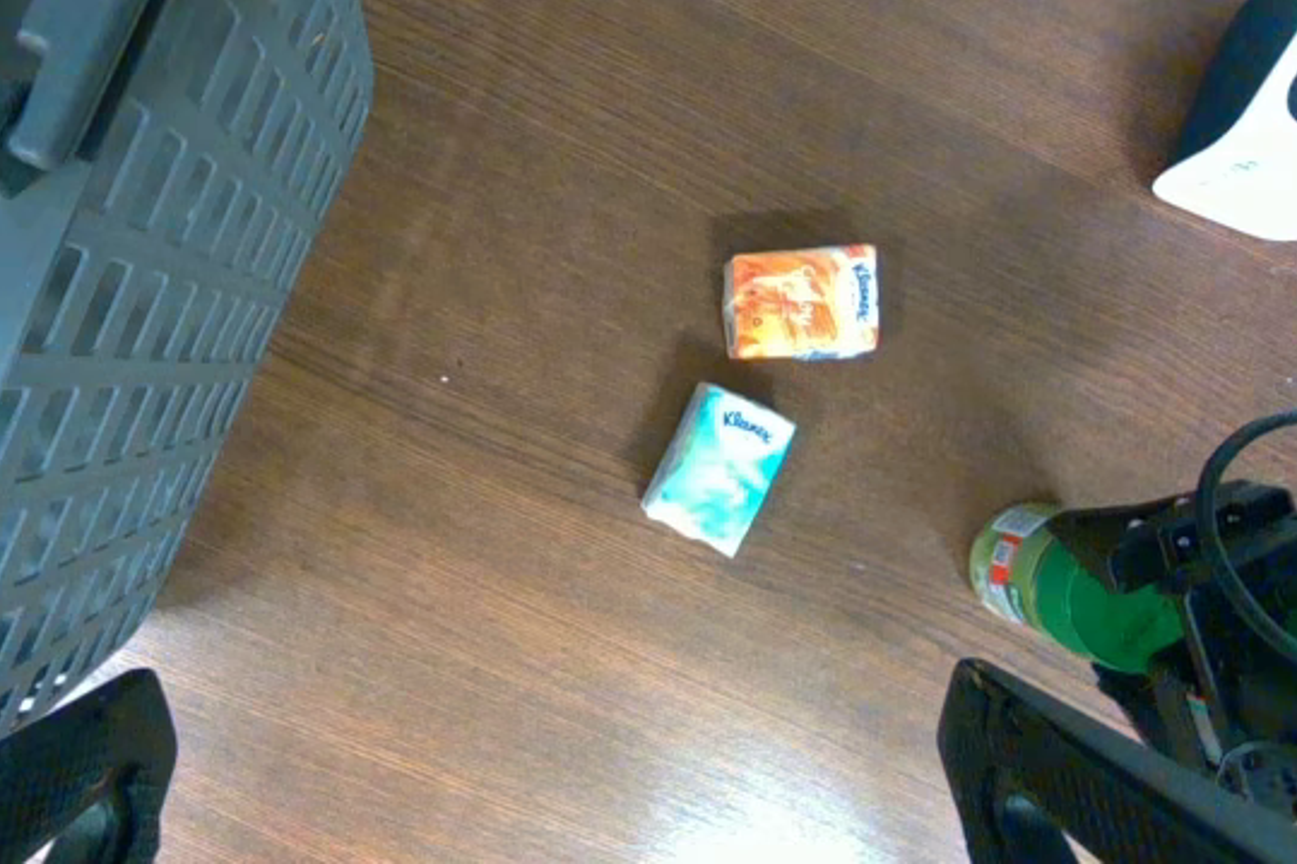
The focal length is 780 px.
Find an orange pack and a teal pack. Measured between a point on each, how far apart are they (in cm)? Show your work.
Orange pack: at (804, 294), depth ≈ 39.5 cm
Teal pack: at (718, 470), depth ≈ 39.3 cm
Offset in the image plane ≈ 9.9 cm
Depth offset = 39.5 − 39.3 = 0.2 cm
Total distance = √(offset in the image plane² + depth offset²) = √(9.9² + 0.2²) = 9.9 cm
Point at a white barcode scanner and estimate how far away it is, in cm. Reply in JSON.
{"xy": [1247, 176], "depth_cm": 38.2}
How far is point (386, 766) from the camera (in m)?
0.424
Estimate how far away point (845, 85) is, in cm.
42.0
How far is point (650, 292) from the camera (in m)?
0.420
